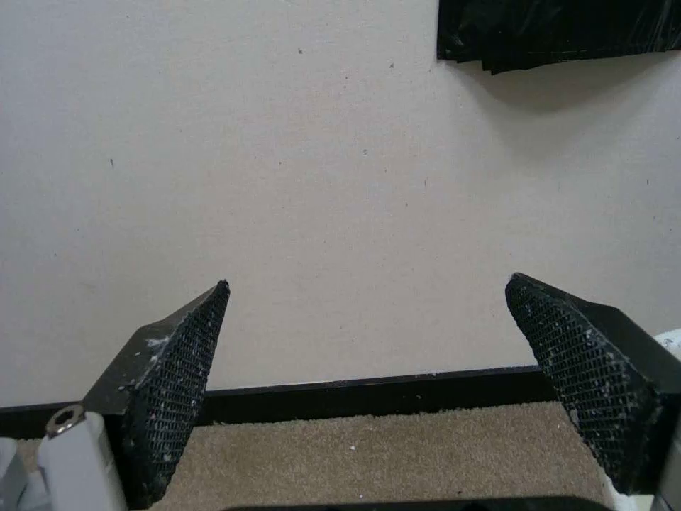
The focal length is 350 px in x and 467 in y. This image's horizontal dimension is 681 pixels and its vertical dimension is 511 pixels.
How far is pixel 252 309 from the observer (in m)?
0.508

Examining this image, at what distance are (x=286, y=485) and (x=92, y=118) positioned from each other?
17.59 inches

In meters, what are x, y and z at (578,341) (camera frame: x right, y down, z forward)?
(0.064, 0.016, 0.092)

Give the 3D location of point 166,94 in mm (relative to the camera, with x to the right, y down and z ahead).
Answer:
(-212, -150, 417)

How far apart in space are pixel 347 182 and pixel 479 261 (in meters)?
0.202

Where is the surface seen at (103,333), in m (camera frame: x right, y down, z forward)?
(-0.368, 0.086, 0.532)

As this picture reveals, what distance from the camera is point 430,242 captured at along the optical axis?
0.470 metres

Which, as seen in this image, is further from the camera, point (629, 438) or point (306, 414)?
point (306, 414)

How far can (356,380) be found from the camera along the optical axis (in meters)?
0.542

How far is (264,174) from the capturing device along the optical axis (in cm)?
44.6

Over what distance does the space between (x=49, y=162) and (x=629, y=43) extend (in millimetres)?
704

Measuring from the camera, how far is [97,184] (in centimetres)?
45.5

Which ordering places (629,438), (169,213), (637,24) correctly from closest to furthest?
(629,438)
(637,24)
(169,213)

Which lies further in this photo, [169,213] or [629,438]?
[169,213]

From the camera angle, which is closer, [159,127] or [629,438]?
[629,438]

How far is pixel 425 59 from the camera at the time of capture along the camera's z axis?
39.9 cm

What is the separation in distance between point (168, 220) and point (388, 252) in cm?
30.3

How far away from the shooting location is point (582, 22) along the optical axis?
358mm

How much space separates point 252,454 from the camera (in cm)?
53.1

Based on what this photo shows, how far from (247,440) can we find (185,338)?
503 millimetres

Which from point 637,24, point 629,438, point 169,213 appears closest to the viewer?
point 629,438

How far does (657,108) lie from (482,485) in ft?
1.359

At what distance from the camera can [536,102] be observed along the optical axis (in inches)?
16.14
